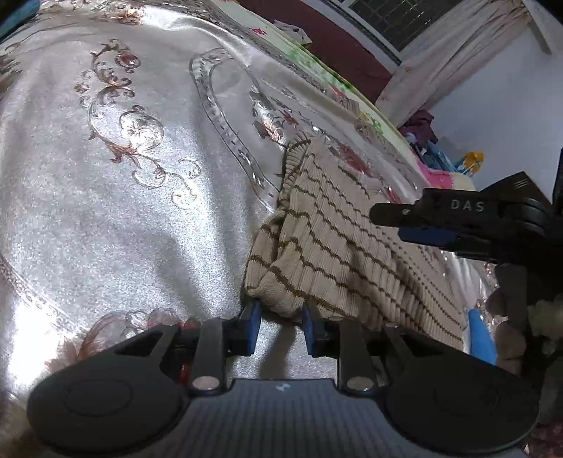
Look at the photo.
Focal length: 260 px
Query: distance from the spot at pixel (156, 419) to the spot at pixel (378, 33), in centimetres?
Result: The direct distance between the spot at pixel (156, 419) and the spot at pixel (378, 33) works out to 239.4 cm.
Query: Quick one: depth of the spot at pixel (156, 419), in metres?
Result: The depth of the spot at pixel (156, 419) is 0.043 m.
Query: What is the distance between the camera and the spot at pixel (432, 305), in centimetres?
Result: The camera sees the spot at pixel (432, 305) at a depth of 28.9 cm.
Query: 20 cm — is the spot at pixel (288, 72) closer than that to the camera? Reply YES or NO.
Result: NO
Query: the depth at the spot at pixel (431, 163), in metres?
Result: The z-distance from the camera to the spot at pixel (431, 163) is 1.412 m.
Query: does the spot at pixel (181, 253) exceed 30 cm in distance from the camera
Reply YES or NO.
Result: NO
